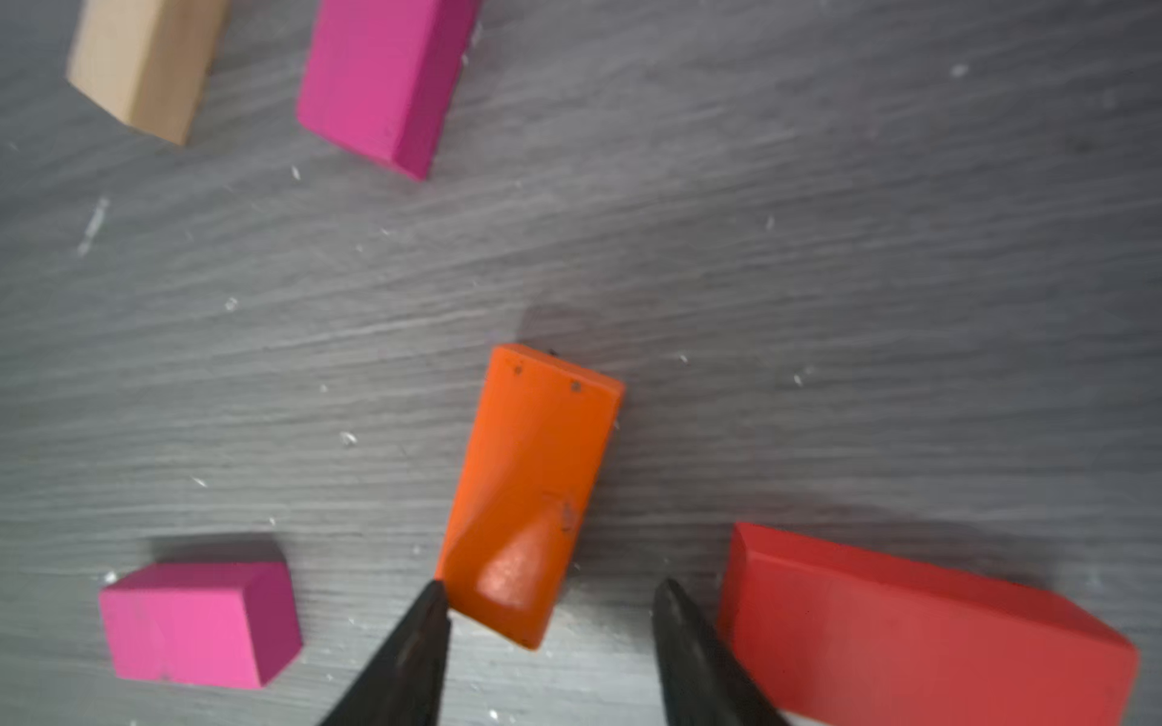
Prompt: Do you think the red block located at <912, 629> or the tan block located at <144, 62> is closer to the camera?
Response: red block

Prompt: Kindly provide the distance between the magenta block located at <196, 622> and the grey wood-grain desk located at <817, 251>. (in millimetres) Number only.
Response: 185

Prompt: how long is the magenta block located at <196, 622> actually, not in the image
(in millimetres) Number only.
Response: 63

Prompt: Out of the magenta block located at <196, 622> and the orange block located at <527, 495>, which is closer in?
Response: orange block

